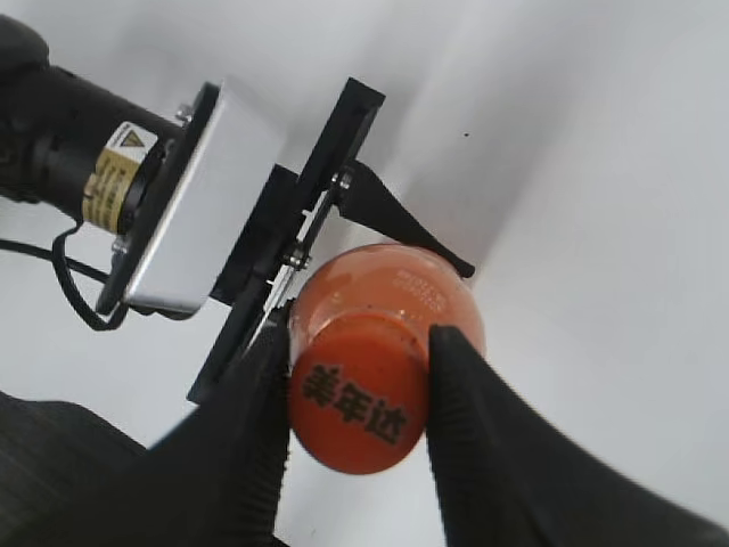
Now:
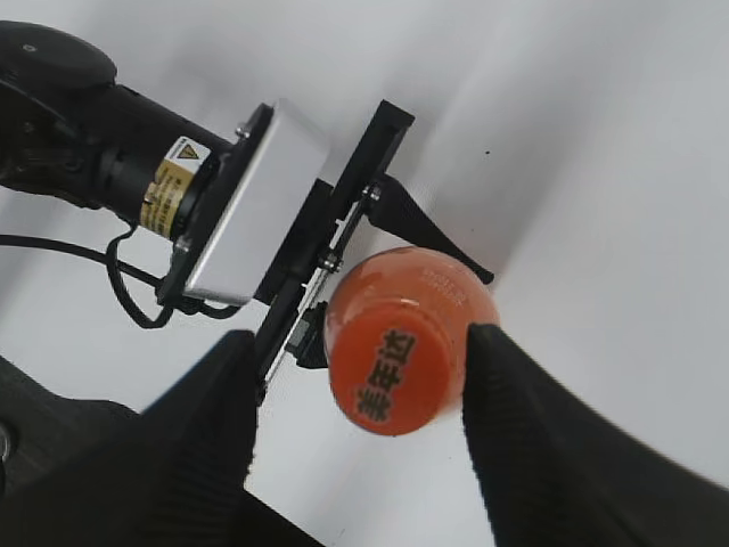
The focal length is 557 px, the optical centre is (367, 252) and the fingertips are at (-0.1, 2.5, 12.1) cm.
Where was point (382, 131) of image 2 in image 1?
[350, 112]
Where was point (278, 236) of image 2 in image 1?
[233, 233]
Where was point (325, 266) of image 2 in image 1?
[290, 262]
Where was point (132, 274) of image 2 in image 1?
[84, 272]
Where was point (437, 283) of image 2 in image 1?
[414, 286]
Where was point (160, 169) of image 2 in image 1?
[100, 159]
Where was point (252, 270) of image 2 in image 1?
[203, 274]
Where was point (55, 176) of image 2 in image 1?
out of view
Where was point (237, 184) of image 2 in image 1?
[181, 175]
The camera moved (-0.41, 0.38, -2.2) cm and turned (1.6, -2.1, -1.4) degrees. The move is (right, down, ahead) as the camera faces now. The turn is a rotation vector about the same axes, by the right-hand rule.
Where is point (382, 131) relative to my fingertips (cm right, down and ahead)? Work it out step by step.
Same point in image 1: (350, 112)
Lens distortion: small
Corrected for the turn = (350, 112) rotated by (-1.6, 2.1, 1.4) degrees = (374, 128)
Shift in x = 374 - 382 = -8 px, too small to triangulate
Depth ≈ 26.7 cm
Right of the camera = (x - centre x) * depth / focal length = (382 - 367) * 26.7 / 557 = 0.7 cm
Down from the camera = (y - centre y) * depth / focal length = (131 - 252) * 26.7 / 557 = -5.8 cm
From the fingertips = (right, down, depth) - fingertips = (0.7, -5.8, 26.7) - (-0.1, 2.5, 12.1) = (0.8, -8.3, 14.6) cm
Is that point where the fingertips would close? no
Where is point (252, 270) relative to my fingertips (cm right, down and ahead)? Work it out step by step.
Same point in image 1: (203, 274)
Lens distortion: small
Corrected for the turn = (203, 274) rotated by (-1.6, 2.1, 1.4) degrees = (224, 286)
Shift in x = 224 - 252 = -28 px
Pixels from centre = 224 - 367 = -143 px
Depth = (focal length * move right - pixels from centre * move ahead) / shift = (557 * (-0.41) - (-143) * (-2.2)) / (-28) = (-228.37 - 314.6) / (-28) = -542.97 / (-28) = 19.4 cm
Right of the camera = (x - centre x) * depth / focal length = (252 - 367) * 19.4 / 557 = -4.0 cm
Down from the camera = (y - centre y) * depth / focal length = (270 - 252) * 19.4 / 557 = 0.6 cm
From the fingertips = (right, down, depth) - fingertips = (-4.0, 0.6, 19.4) - (-0.1, 2.5, 12.1) = (-3.9, -1.9, 7.3) cm
Is that point where the fingertips would close? no
